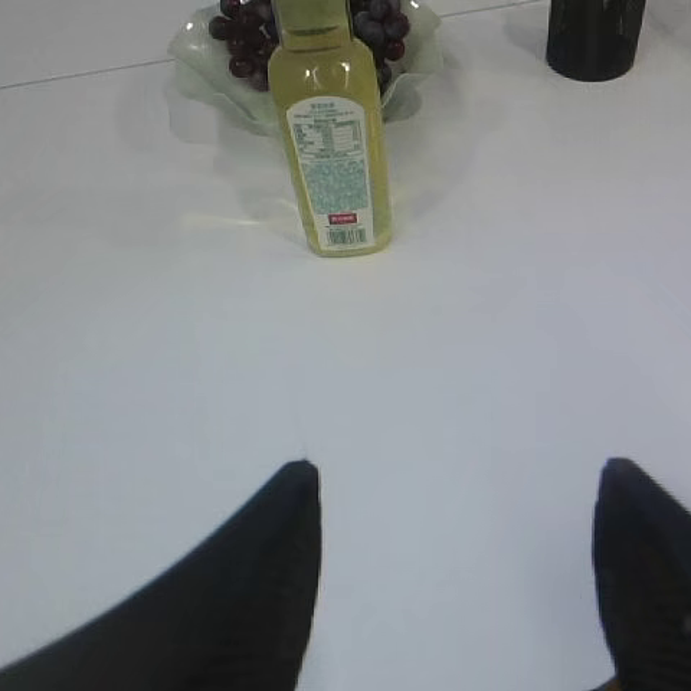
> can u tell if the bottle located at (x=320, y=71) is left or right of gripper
Left.
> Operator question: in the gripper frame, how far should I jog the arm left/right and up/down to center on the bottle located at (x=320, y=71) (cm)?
Left by 7.3 centimetres, then up by 6.1 centimetres.
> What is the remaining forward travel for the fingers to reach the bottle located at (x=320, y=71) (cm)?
31.2 centimetres.
